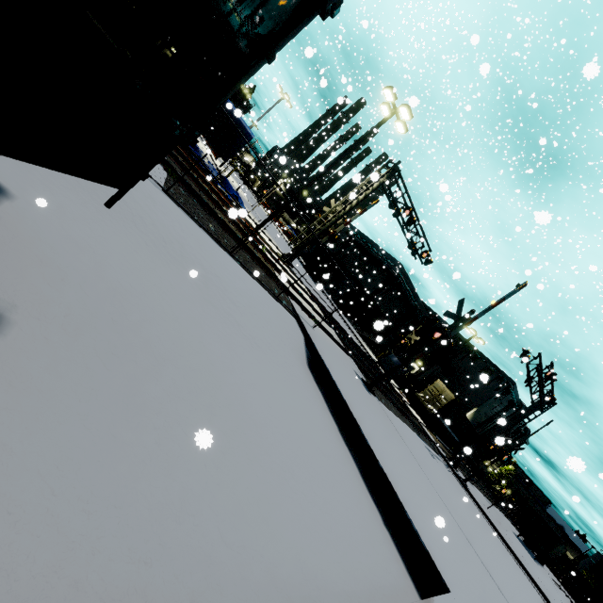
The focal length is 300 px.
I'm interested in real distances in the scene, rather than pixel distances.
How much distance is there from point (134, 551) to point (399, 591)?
14.0 feet

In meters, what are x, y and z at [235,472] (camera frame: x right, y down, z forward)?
(-0.67, 1.73, 3.05)

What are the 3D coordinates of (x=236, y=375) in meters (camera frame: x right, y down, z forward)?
(-0.96, 1.10, 4.48)

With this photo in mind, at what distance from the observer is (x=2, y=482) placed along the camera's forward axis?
1.54 metres

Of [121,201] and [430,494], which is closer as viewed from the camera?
[121,201]

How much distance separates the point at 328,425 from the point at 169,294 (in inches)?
169

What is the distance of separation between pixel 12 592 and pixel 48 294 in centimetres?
205

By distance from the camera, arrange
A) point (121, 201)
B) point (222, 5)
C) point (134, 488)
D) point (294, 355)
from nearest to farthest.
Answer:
1. point (222, 5)
2. point (134, 488)
3. point (121, 201)
4. point (294, 355)

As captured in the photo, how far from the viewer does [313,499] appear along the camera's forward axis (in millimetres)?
3961

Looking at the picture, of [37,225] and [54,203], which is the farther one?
[54,203]

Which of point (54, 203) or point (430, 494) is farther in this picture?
point (430, 494)

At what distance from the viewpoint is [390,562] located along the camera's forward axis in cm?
461

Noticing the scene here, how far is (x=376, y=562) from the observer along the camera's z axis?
4238 mm

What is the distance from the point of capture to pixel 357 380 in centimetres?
1127

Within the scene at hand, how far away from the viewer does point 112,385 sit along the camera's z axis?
8.25 feet

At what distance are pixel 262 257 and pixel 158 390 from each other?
9.48 metres

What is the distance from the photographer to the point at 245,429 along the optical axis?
3721mm

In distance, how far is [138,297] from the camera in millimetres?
3686

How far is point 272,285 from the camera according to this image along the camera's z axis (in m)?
9.73

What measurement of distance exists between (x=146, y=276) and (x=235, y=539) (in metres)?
3.29

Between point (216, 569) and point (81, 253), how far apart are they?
327 centimetres

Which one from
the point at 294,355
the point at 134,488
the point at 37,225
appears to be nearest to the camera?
the point at 134,488

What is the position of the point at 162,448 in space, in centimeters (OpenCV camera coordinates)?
(-116, 122, 251)
